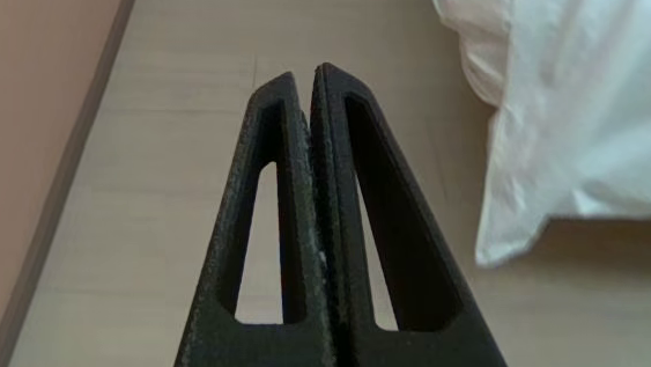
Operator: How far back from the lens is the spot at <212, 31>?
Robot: about 146 cm
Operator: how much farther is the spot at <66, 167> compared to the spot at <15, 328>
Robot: about 20 cm
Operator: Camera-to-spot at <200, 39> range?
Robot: about 143 cm
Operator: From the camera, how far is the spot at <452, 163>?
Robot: about 119 cm
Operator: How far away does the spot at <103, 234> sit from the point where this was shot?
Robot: about 103 cm
